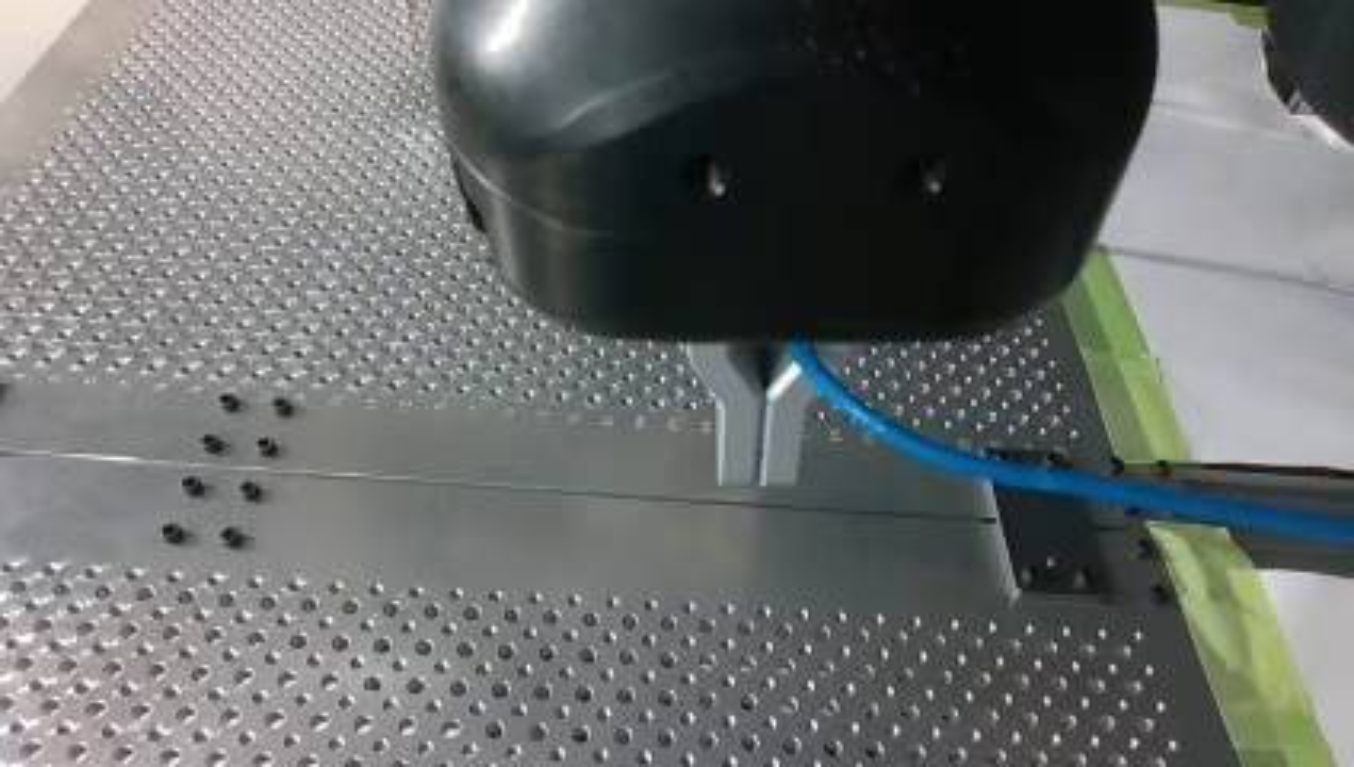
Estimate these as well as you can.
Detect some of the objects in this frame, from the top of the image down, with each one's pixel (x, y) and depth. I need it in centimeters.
- black metal bracket: [1049, 541], 55.0 cm
- green tape: [1227, 612], 53.0 cm

